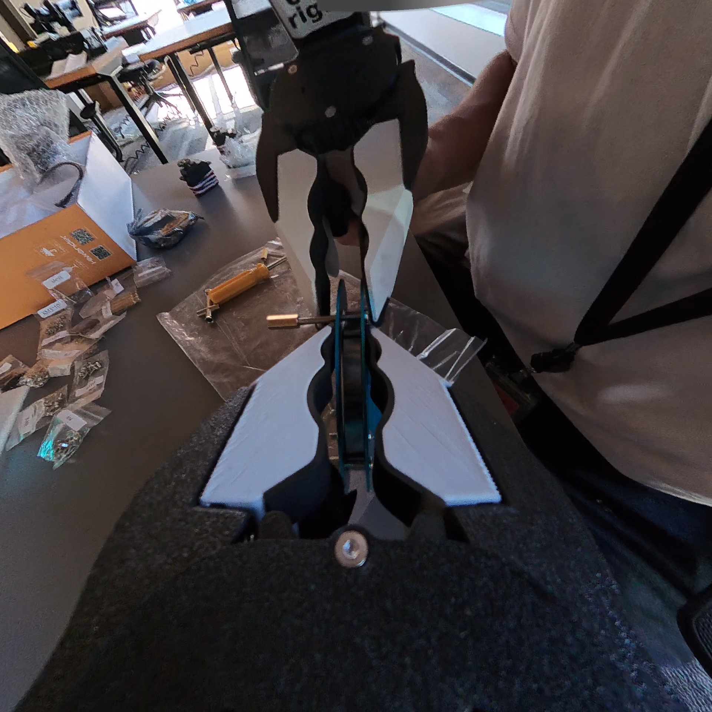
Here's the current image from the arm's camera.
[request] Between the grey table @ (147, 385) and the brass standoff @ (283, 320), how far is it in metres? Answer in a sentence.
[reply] The vector from the brass standoff @ (283, 320) to the grey table @ (147, 385) has a length of 0.227 metres.
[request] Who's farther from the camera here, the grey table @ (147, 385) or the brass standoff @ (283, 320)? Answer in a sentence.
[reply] As for the grey table @ (147, 385) and the brass standoff @ (283, 320), the farther away is the grey table.
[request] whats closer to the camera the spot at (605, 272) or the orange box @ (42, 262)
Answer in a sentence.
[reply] In this photo, of the spot at (605, 272) and the orange box @ (42, 262), the one closer to the camera is the spot at (605, 272).
